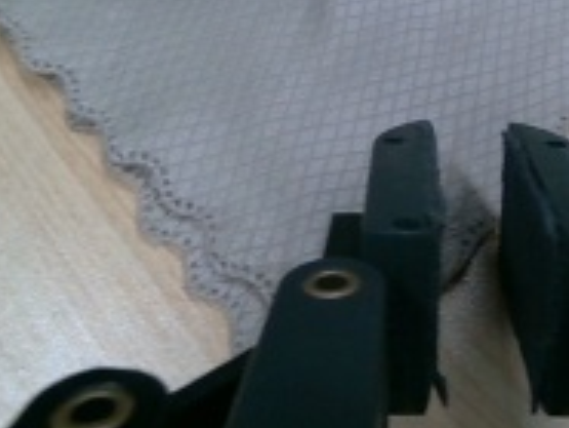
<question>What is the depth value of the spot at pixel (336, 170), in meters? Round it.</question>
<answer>0.12 m</answer>
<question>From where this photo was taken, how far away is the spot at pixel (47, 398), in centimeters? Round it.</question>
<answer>6 cm</answer>
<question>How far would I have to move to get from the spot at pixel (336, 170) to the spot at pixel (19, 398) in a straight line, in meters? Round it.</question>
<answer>0.06 m</answer>
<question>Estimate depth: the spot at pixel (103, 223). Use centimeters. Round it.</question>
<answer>12 cm</answer>
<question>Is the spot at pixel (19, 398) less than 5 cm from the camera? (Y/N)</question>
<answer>N</answer>
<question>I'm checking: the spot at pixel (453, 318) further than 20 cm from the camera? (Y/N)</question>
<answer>N</answer>
